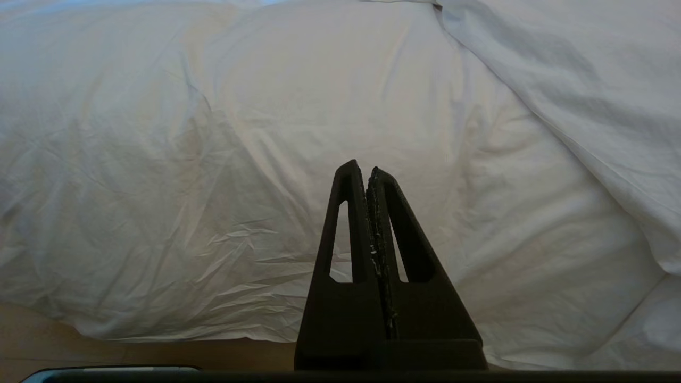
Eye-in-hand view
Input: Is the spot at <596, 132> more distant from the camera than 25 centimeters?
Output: Yes
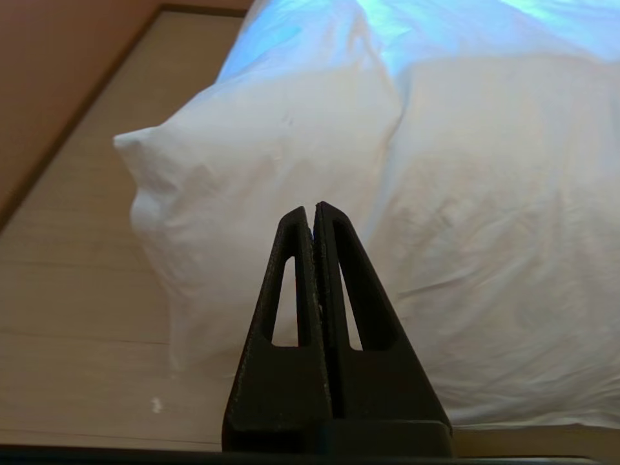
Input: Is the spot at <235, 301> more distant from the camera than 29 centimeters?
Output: Yes
